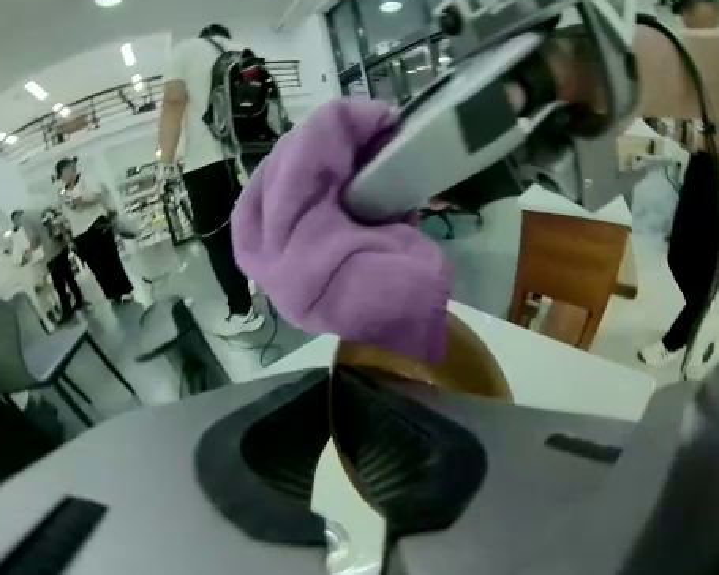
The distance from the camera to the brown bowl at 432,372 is 6.0 inches.
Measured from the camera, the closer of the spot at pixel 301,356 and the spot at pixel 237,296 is the spot at pixel 301,356.
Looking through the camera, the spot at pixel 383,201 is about 3.7 inches away.
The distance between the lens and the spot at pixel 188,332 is 7.1 inches.
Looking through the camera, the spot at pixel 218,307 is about 56.0 inches away.
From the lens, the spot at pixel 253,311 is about 50.4 inches away.
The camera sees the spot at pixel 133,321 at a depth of 53.4 inches.
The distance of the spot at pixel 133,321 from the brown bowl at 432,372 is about 83.6 inches.
